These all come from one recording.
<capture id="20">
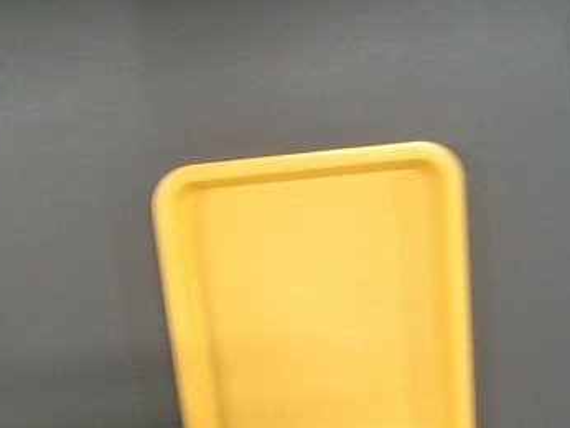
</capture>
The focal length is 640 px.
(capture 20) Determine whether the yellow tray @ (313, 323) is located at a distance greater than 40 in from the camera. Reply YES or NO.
NO
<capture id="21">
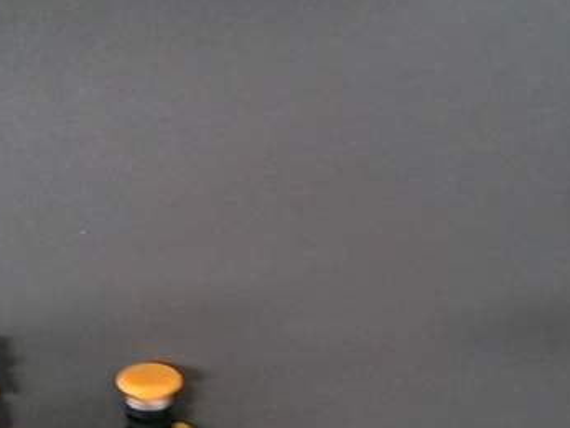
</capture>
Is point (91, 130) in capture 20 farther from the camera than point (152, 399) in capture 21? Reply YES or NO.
YES
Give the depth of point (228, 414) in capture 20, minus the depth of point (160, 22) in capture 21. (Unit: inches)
9.4
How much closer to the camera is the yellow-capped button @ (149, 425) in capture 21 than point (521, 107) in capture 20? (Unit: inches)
7.6
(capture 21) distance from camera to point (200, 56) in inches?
14.6
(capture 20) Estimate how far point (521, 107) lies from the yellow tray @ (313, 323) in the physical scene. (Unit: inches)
10.4
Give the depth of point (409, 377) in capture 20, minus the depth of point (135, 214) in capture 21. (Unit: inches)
8.3
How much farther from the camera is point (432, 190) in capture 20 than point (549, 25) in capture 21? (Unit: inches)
8.6
